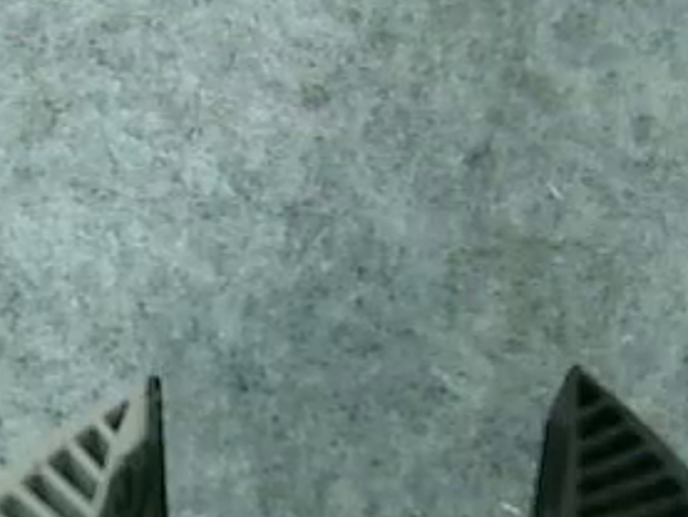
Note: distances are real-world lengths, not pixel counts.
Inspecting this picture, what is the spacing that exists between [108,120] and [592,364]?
0.258 ft

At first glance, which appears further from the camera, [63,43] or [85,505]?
[63,43]

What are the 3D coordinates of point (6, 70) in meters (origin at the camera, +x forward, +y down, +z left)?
(0.153, -0.026, 0.047)

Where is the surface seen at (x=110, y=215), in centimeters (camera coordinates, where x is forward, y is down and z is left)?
(15.4, -0.6, 3.2)

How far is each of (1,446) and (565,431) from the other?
7.4 cm

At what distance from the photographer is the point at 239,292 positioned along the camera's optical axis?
157 millimetres

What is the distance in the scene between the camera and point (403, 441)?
160 mm

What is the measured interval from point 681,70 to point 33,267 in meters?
0.102

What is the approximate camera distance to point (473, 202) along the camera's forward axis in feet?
0.549

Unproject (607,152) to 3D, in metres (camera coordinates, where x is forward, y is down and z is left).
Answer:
(0.174, -0.016, -0.040)

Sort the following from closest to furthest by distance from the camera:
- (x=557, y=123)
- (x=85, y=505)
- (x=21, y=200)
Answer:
(x=85, y=505), (x=21, y=200), (x=557, y=123)

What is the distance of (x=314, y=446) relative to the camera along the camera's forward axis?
0.157 m

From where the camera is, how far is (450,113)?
0.553 feet

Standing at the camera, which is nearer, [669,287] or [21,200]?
[21,200]

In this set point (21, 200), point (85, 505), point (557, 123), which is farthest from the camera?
point (557, 123)

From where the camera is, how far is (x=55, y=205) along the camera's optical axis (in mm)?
152

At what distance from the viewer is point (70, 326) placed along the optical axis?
0.151 meters

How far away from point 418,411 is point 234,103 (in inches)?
2.01

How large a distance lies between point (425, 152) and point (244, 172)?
0.089 feet

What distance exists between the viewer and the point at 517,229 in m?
0.169

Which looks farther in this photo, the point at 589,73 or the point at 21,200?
the point at 589,73

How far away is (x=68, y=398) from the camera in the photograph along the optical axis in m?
0.149

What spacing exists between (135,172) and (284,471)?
4.6 centimetres
